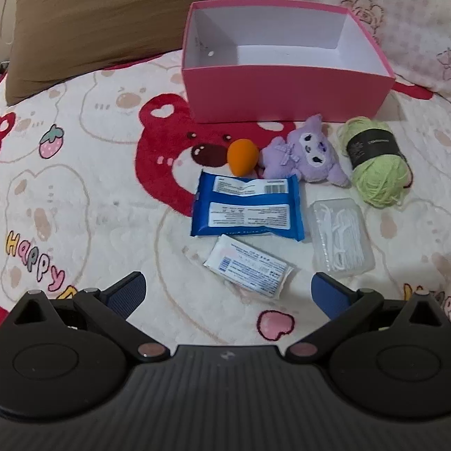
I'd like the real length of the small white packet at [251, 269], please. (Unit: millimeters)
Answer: 85mm, roughly.
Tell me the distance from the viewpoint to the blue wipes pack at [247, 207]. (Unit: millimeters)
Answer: That's 291mm.
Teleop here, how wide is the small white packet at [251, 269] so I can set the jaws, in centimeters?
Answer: roughly 4.4cm
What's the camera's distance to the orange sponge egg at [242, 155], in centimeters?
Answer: Approximately 31.0cm.
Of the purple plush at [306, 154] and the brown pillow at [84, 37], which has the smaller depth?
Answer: Looks like the purple plush.
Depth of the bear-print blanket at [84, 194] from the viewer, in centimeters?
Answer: 33.5cm or so.
